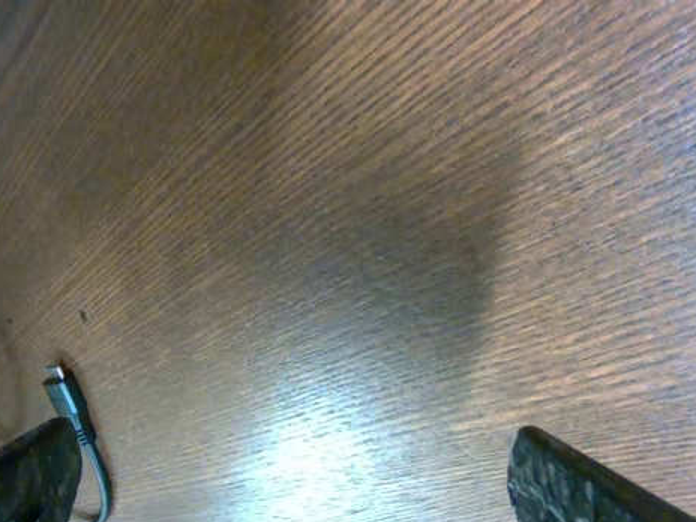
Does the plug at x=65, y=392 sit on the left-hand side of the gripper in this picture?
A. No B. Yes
B.
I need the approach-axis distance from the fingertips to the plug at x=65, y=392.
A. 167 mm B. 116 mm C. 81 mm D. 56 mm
B.
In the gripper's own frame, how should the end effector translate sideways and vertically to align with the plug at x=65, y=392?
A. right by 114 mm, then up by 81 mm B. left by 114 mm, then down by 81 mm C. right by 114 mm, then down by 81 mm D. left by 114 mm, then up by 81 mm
B.
